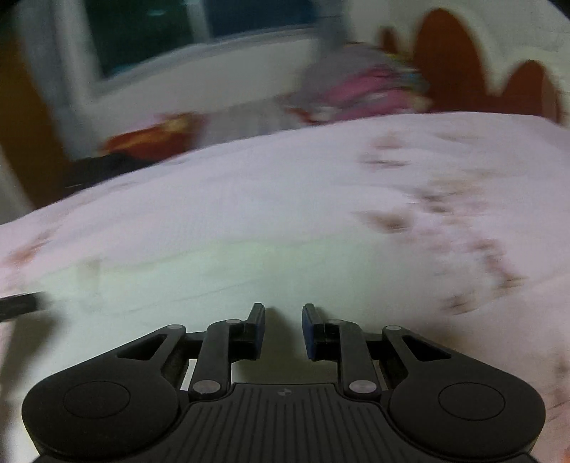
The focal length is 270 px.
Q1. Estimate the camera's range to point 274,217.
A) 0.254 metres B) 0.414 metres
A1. A

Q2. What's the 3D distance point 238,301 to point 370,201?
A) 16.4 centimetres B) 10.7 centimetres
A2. A

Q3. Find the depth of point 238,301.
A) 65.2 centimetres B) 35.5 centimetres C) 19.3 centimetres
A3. C

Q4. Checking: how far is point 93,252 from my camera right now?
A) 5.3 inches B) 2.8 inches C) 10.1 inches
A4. C

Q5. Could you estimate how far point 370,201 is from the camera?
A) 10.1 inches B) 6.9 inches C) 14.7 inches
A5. A

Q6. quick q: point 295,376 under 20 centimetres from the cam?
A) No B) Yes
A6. B

